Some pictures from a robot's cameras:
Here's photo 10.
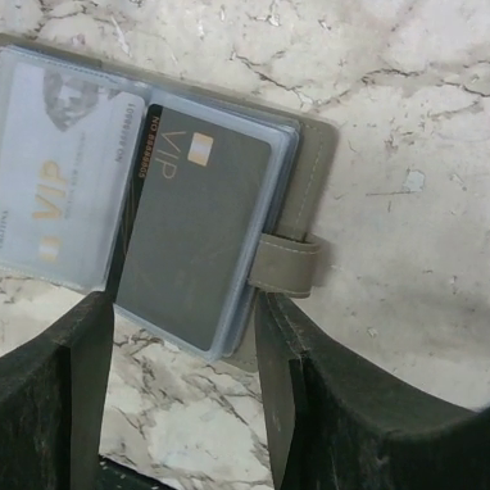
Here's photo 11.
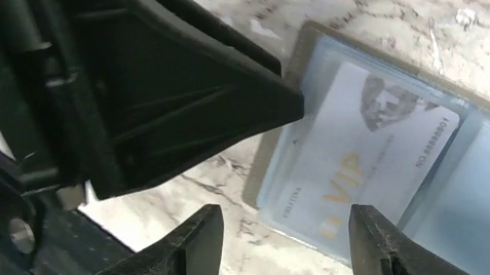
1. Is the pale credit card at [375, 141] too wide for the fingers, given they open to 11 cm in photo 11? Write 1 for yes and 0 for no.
0
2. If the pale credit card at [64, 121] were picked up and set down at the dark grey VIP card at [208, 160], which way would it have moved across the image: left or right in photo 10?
right
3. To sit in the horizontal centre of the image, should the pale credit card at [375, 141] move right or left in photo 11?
left
